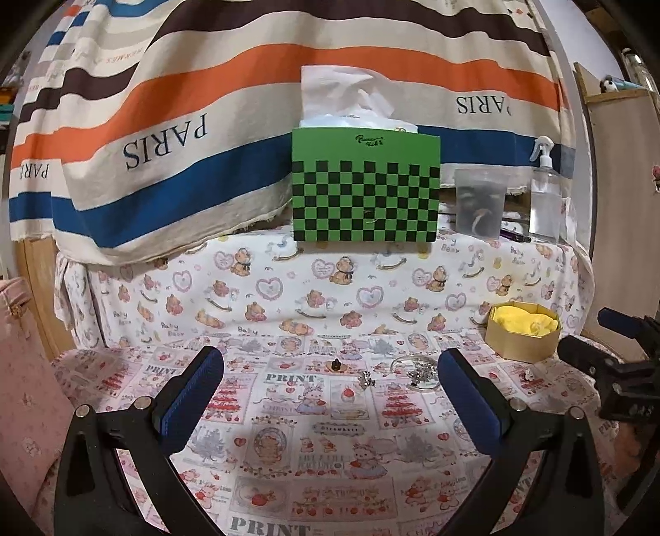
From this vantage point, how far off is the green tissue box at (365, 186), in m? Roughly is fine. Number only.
0.27
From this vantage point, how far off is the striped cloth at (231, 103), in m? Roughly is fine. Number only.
0.24
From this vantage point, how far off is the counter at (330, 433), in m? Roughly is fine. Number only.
0.18
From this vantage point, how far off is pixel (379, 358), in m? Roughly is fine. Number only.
0.30
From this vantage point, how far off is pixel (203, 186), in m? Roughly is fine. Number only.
0.27
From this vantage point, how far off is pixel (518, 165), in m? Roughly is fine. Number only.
0.34
